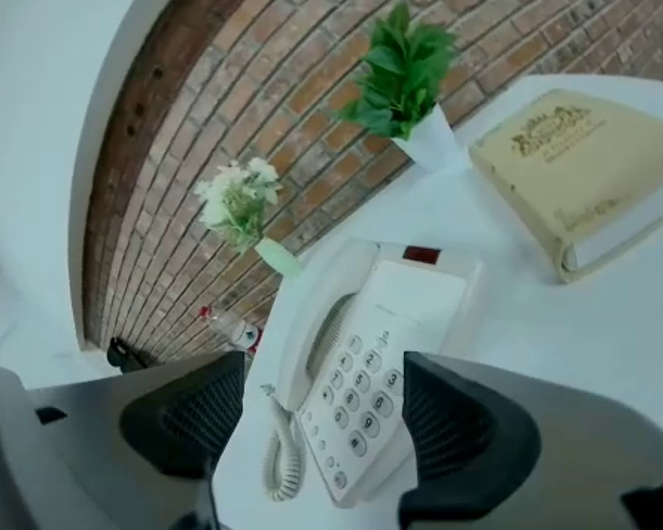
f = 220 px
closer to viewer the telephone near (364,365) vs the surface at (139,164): telephone near (364,365)
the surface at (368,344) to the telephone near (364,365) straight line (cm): 1.7
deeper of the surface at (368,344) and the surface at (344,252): surface at (344,252)
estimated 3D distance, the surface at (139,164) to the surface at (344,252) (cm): 71.7
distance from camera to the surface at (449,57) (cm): 25.1
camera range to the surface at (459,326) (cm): 13.0
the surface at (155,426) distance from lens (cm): 3.9
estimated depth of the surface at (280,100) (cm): 41.8
